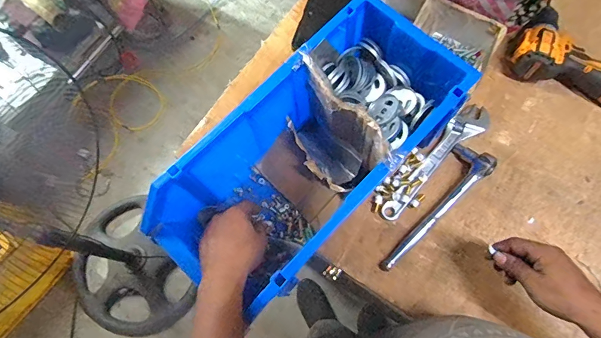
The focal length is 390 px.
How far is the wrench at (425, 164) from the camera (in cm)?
63.3
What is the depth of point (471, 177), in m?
0.581
